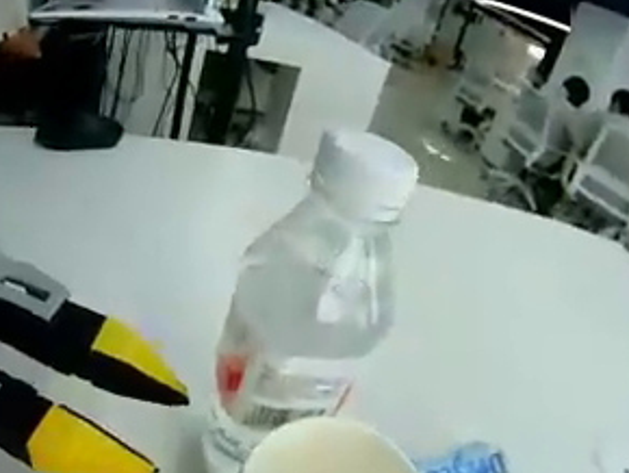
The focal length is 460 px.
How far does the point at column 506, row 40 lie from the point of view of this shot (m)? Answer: Approx. 4.495 m
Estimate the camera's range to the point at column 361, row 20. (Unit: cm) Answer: Approx. 250.9 cm
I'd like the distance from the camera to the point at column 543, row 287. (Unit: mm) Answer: Approx. 547 mm
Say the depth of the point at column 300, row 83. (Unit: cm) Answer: Approx. 193.2 cm
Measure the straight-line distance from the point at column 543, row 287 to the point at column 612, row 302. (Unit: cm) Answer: Approx. 18.4 cm
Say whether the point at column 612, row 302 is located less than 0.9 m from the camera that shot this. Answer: Yep
